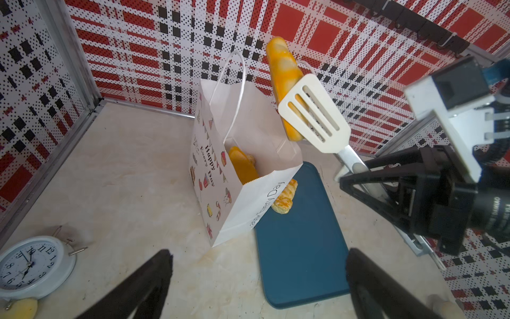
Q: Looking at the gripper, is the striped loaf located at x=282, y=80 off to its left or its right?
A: right
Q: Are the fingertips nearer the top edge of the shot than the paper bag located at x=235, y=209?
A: no
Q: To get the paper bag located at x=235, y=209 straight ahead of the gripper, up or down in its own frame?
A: down
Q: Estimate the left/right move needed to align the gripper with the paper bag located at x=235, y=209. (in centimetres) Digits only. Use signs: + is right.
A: -3.4
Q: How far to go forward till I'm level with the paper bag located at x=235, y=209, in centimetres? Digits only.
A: 15.3
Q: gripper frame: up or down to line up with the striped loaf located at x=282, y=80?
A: up
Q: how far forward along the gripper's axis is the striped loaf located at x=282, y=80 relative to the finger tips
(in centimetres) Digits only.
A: 16.7
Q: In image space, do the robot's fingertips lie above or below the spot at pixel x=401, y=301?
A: above
